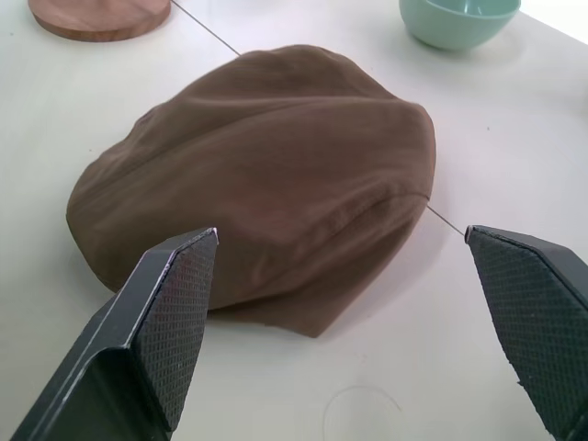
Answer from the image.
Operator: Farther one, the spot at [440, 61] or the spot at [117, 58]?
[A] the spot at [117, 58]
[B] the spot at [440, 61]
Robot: [B] the spot at [440, 61]
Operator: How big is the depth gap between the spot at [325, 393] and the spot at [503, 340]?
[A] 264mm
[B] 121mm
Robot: [B] 121mm
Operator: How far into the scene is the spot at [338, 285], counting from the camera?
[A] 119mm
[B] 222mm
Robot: [B] 222mm
